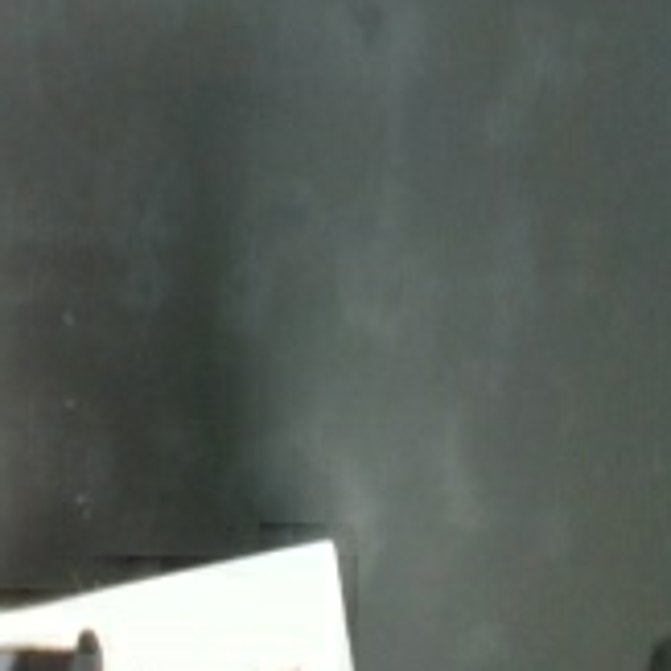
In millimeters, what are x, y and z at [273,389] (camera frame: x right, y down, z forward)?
(-15, 8, 162)

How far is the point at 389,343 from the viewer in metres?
0.164

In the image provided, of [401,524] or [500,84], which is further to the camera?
[401,524]

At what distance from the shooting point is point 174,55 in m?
0.138

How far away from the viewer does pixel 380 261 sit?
15.8 cm

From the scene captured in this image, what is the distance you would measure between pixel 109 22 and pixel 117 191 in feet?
0.067

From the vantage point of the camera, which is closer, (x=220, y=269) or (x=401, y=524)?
(x=220, y=269)

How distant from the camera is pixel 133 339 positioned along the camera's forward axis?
0.499 feet

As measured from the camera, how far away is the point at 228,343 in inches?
6.16

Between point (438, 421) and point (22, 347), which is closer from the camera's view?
point (22, 347)

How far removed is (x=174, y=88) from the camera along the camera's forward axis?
0.139 m

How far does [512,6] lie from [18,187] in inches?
4.34

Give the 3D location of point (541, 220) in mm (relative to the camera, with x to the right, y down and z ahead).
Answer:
(51, -16, 162)

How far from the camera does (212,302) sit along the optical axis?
0.153 m

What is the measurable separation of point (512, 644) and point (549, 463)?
37 millimetres

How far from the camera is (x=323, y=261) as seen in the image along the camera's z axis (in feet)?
0.509

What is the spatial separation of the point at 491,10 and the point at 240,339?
0.072 m

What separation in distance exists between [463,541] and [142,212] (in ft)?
0.332

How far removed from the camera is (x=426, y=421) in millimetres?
172

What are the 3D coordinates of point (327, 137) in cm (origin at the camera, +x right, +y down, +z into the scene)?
(-0.2, -2.5, 14.8)

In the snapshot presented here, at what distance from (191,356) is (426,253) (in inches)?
2.31
